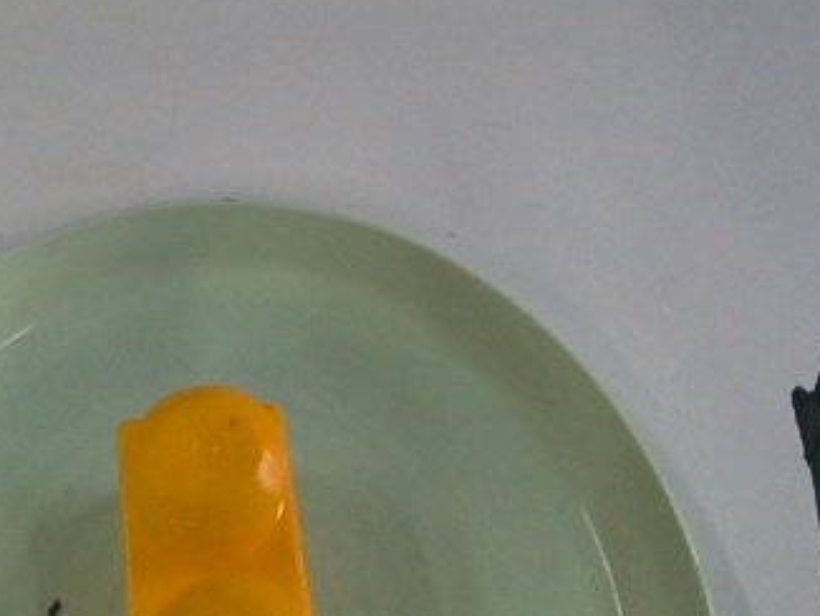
Operator: Do I correct left or right to get aligned with the yellow block?
Robot: Left.
Operator: Looking at the wrist camera feed, what's the up/down separation between the yellow block and the gripper's pointing line, in cm?
Robot: 6.1 centimetres down.
Operator: Report the depth value at the yellow block. I need it in cm.
Robot: 15.5 centimetres.
